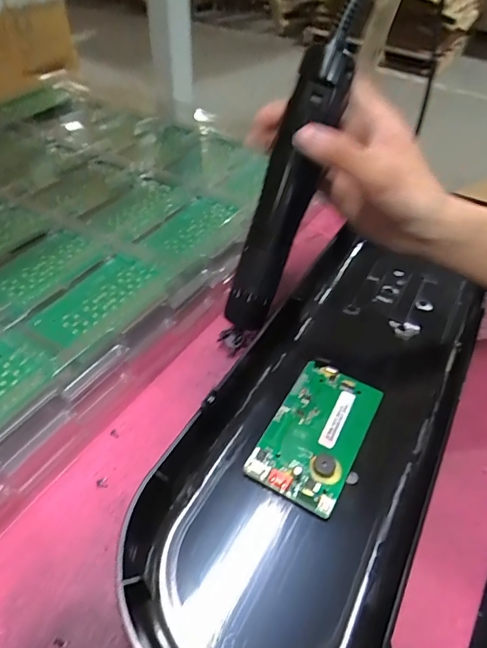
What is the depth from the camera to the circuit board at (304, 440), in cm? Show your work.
Edge pixels: (344, 374), (283, 496)
Actual size across the line of sight ≈ 9.4 cm
Apparent size = √((344 − 283)² + (496 − 374)²) = 136 px
Focal length ≈ 450 px
Depth = focal length × actual size ÷ apparent size = 450 × 9.4 ÷ 136 = 31.1 cm
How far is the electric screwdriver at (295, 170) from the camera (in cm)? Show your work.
Edge pixels: (340, 54), (242, 332)
Actual size across the line of sight ≈ 20.7 cm
Apparent size = √((340 − 242)² + (332 − 54)²) = 295 px
Depth = focal length × actual size ÷ apparent size = 450 × 20.7 ÷ 295 = 31.6 cm
